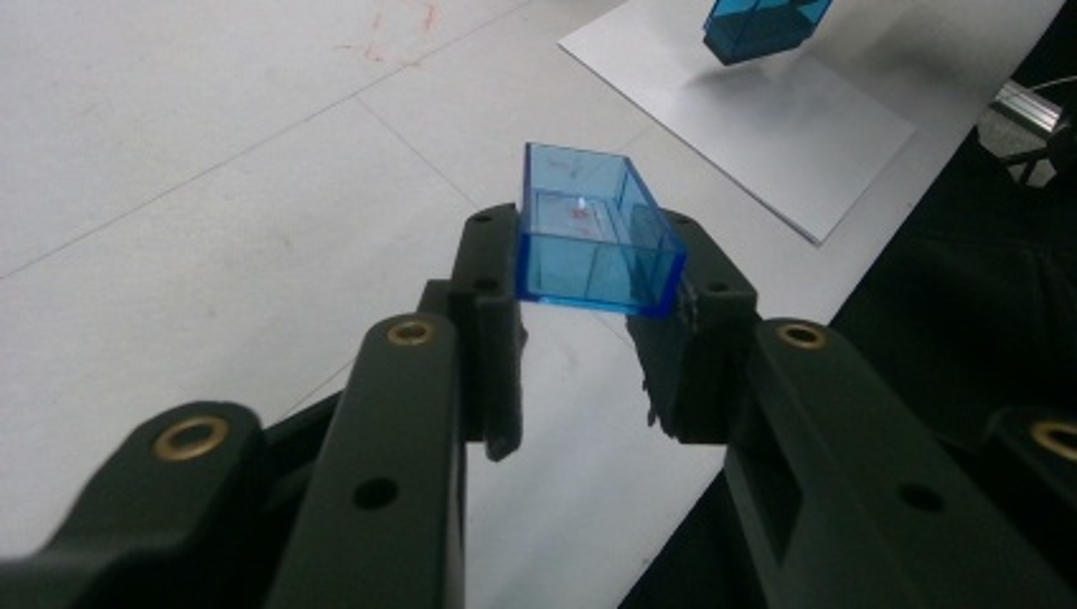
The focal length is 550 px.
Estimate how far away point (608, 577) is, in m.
0.158
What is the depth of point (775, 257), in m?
0.222
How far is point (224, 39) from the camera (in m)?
0.228
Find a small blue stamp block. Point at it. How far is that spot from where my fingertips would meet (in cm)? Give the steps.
Where the fingertips would meet: pixel (563, 280), depth ≈ 10.8 cm
Small blue stamp block: pixel (600, 242), depth ≈ 9.2 cm
Ahead = object depth - fingertip depth = 9.2 - 10.8 = -1.6 cm
Right of the fingertips ≈ 0.6 cm
Down from the fingertips ≈ -0.6 cm
Total distance = sqrt(ahead^2 + right^2 + down^2) = sqrt((-1.6)^2 + 0.6^2 + (-0.6)^2) = 1.8 cm
